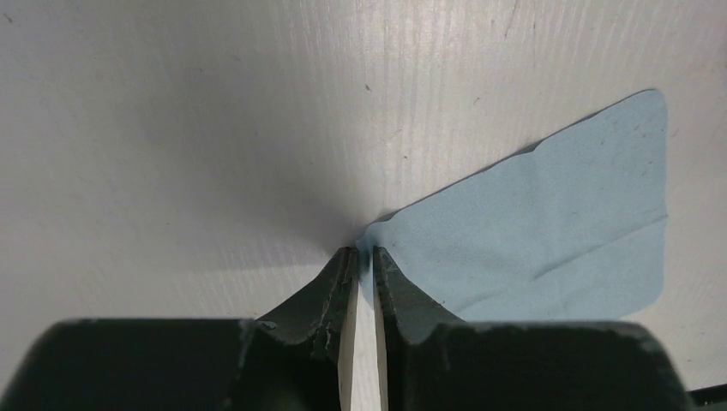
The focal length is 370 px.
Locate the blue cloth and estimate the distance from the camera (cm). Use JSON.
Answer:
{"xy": [531, 232], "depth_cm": 16.1}

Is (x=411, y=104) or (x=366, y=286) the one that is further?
(x=366, y=286)

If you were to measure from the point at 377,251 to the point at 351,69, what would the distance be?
6.3 cm

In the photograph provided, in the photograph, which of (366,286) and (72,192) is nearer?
(72,192)

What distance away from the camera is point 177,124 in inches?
4.26

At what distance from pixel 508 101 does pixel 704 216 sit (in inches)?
5.09

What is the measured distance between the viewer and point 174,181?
0.117 m

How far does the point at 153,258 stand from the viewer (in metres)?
0.130

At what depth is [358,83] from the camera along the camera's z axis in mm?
113

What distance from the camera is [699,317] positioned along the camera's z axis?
22.5 cm

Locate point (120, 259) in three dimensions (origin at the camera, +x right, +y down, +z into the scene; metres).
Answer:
(-0.090, 0.016, 0.127)

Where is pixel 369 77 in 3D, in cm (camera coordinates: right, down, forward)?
(-0.3, -4.1, 11.3)

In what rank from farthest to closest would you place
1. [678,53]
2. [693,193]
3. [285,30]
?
[693,193], [678,53], [285,30]

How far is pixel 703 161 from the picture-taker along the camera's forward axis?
16.0 centimetres

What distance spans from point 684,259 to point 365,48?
196 millimetres

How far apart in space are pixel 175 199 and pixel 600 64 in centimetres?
15.0

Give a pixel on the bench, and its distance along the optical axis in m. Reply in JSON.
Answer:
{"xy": [171, 128], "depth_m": 0.109}

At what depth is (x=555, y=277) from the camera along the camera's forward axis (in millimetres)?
180

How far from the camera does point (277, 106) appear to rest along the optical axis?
11.2 cm
